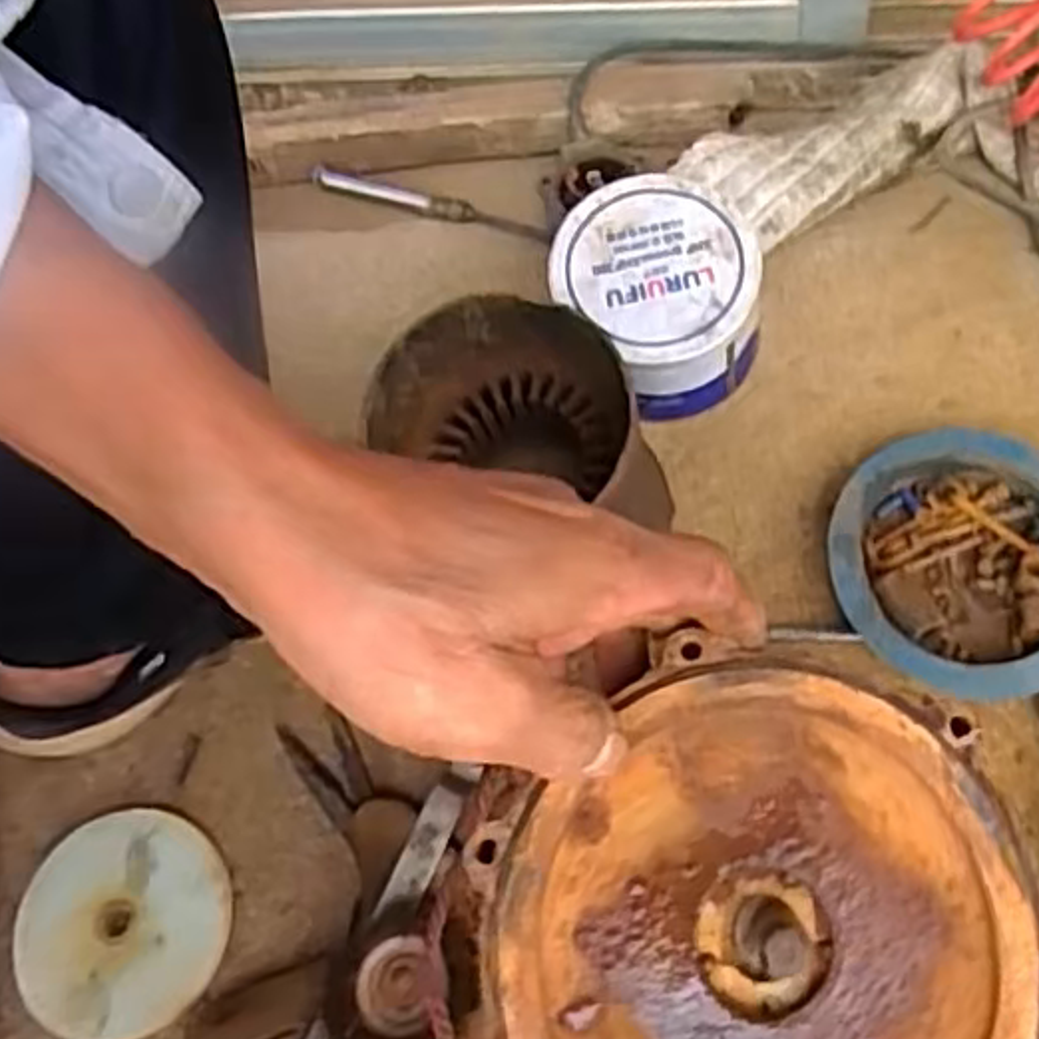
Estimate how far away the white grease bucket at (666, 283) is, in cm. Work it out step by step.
Edge pixels: (654, 173), (654, 421)
Physical size ≈ 14.9 cm
Size in pixels = 421 - 173 = 248 px
Focal length ≈ 1120 px
Depth = focal length * physical size / size in pixels = 1120 * 14.9 / 248 = 67.3 cm
